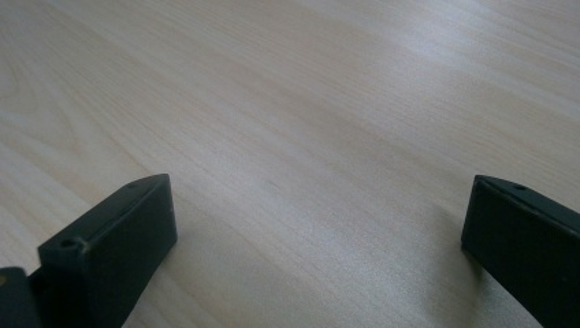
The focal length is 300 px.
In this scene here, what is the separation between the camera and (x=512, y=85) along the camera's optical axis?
13.0cm

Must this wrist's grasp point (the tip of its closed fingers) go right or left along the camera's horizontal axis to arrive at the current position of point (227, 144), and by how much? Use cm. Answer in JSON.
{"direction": "left", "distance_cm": 3.2}

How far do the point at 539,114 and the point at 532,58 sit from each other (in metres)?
0.04

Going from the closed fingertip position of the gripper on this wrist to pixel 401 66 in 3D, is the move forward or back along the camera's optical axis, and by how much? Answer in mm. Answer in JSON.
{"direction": "forward", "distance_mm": 23}

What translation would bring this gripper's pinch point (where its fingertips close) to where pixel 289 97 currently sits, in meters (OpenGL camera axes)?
(-0.009, 0.035, -0.014)

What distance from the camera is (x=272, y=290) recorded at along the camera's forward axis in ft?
0.29

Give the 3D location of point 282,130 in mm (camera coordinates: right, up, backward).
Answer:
(-3, 13, -117)

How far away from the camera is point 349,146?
0.11m

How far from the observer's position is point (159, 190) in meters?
0.07

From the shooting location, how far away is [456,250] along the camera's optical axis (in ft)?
0.31

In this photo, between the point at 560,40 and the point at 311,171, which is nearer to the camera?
the point at 311,171

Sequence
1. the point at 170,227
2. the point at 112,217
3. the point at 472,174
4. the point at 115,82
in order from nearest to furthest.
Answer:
the point at 112,217 → the point at 170,227 → the point at 472,174 → the point at 115,82

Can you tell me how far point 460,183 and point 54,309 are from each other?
11.7 centimetres

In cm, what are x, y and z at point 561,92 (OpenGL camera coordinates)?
(11.8, 3.1, -12.8)

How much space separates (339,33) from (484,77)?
6.9cm

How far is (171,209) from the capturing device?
81mm

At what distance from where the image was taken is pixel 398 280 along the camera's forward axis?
89mm

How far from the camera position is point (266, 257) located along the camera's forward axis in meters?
0.09

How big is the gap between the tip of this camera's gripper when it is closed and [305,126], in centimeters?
2.2

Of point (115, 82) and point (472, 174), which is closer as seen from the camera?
point (472, 174)

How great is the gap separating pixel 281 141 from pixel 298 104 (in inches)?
0.79

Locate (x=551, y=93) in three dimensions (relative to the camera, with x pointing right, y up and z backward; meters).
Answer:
(0.113, 0.030, -0.128)

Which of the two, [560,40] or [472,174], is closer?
[472,174]

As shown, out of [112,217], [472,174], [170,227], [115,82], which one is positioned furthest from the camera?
[115,82]

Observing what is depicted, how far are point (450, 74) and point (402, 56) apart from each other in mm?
23

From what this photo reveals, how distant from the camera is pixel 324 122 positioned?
0.12 metres

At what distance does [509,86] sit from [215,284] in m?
0.14
